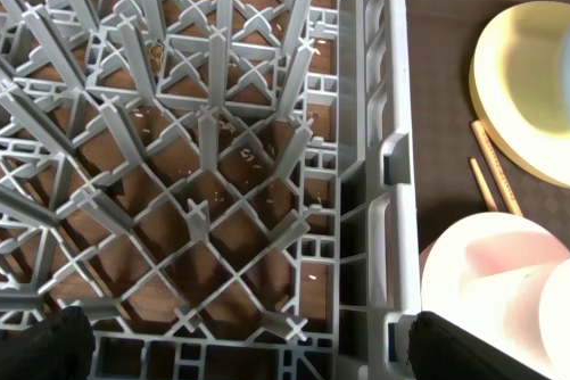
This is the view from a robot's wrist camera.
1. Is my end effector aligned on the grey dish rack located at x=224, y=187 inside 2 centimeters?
No
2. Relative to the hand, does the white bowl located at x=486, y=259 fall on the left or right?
Right
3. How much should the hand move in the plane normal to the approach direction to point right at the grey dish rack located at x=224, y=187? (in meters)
0.019 meters left; 0.042 meters down
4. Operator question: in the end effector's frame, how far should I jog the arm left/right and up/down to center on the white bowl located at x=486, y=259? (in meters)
0.155 meters right; 0.070 meters down
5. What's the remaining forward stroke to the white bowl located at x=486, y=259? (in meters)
0.127 meters
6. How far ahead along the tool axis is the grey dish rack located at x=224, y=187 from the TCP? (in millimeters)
180 millimeters
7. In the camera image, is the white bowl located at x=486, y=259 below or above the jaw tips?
Above
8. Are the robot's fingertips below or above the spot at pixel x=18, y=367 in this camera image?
Above
